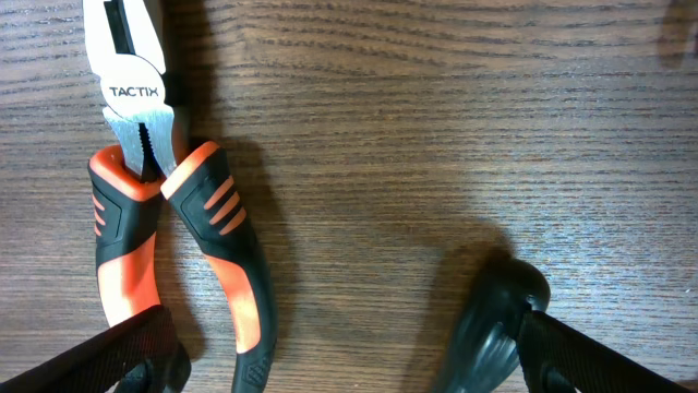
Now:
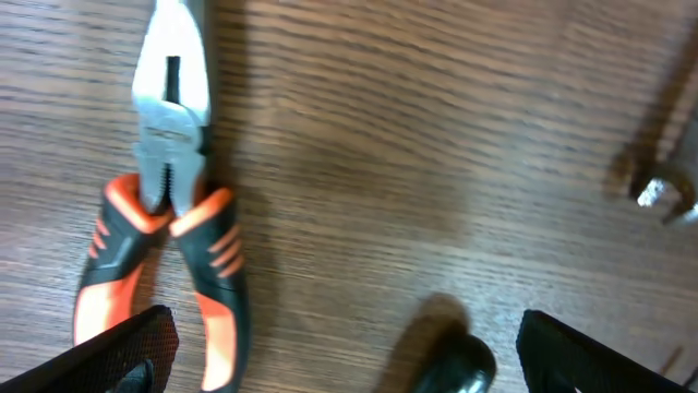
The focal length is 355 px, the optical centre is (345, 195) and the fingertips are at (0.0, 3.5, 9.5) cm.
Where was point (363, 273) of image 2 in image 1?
[380, 209]
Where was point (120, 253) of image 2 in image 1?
[122, 227]
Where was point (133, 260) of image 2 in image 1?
[137, 232]
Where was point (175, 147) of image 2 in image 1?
[143, 104]
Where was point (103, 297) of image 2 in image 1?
[119, 274]
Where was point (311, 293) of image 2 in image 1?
[328, 241]
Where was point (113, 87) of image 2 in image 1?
[78, 59]
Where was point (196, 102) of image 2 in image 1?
[149, 46]
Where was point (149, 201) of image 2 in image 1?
[136, 168]
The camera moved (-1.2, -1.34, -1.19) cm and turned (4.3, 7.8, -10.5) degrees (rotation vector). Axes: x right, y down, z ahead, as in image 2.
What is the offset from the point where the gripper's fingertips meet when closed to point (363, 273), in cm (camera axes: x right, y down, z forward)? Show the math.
Same point in image 1: (380, 209)
Lens distortion: small
Corrected for the turn = (380, 209) rotated by (-4.3, -7.8, 10.5) degrees = (326, 237)
Parallax in x = 326 − 363 = -37 px
Pixels from centre = 326 − 345 = -19 px
Depth = (focal length × move right − pixels from centre × move ahead) ÷ parallax = (355 × (-1.2) − (-19) × (-1.19)) ÷ (-37) = (-426 − 22.61) ÷ (-37) = -448.61 ÷ (-37) = 12.1 cm
Right of the camera = (x − centre x) × depth ÷ focal length = (363 − 345) × 12.1 ÷ 355 = 0.6 cm
Down from the camera = (y − centre y) × depth ÷ focal length = (273 − 195) × 12.1 ÷ 355 = 2.7 cm
Offset = (right, down, depth) − fingertips = (0.6, 2.7, 12.1) − (0.0, 3.5, 9.5) = (0.6, -0.8, 2.6) cm
Between the fingers? no
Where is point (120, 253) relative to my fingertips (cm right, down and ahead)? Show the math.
Same point in image 1: (122, 227)
Lens distortion: small
Corrected for the turn = (122, 227) rotated by (-4.3, -7.8, 10.5) degrees = (41, 208)
Parallax in x = 41 − 120 = -79 px
Pixels from centre = 41 − 345 = -304 px
Depth = (focal length × move right − pixels from centre × move ahead) ÷ parallax = (355 × (-1.2) − (-304) × (-1.19)) ÷ (-79) = (-426 − 361.76) ÷ (-79) = -787.76 ÷ (-79) = 10.0 cm
Right of the camera = (x − centre x) × depth ÷ focal length = (120 − 345) × 10.0 ÷ 355 = -6.3 cm
Down from the camera = (y − centre y) × depth ÷ focal length = (253 − 195) × 10.0 ÷ 355 = 1.6 cm
Offset = (right, down, depth) − fingertips = (-6.3, 1.6, 10.0) − (0.0, 3.5, 9.5) = (-6.3, -1.9, 0.5) cm
Between the fingers? no
